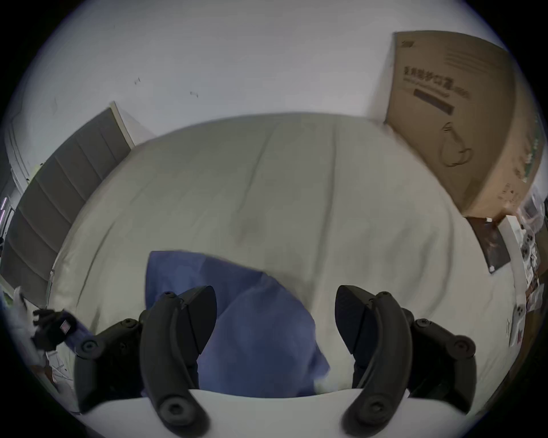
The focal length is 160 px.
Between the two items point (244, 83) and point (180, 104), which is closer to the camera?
point (244, 83)

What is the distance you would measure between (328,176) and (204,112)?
0.732 meters

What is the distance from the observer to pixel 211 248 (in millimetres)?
224

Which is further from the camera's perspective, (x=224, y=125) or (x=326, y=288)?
(x=224, y=125)

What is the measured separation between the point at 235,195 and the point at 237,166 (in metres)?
0.094

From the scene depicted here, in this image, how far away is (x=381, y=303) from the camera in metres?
0.066

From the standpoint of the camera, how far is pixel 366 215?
0.236m

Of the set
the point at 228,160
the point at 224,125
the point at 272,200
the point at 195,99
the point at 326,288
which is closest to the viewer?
the point at 326,288

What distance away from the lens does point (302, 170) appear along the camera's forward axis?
0.314 m

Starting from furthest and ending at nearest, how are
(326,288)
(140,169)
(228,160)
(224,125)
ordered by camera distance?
(224,125) → (140,169) → (228,160) → (326,288)

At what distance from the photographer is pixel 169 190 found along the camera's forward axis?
0.321 m

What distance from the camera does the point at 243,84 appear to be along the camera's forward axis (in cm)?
54.1

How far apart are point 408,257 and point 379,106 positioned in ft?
2.365

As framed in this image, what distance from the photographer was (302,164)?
0.327m

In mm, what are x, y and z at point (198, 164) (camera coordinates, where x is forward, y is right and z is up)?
(369, -192, 138)

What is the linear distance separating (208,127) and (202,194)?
0.429m

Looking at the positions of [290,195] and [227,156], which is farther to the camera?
[227,156]

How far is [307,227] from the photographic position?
233mm

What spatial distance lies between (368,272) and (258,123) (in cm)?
54.0

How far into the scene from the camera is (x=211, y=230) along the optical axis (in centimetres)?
24.3

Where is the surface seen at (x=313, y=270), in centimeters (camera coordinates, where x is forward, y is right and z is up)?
(19.3, 4.9, -6.5)

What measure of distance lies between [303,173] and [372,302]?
27.5 cm

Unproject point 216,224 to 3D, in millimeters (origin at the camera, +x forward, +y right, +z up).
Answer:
(250, -92, -8)
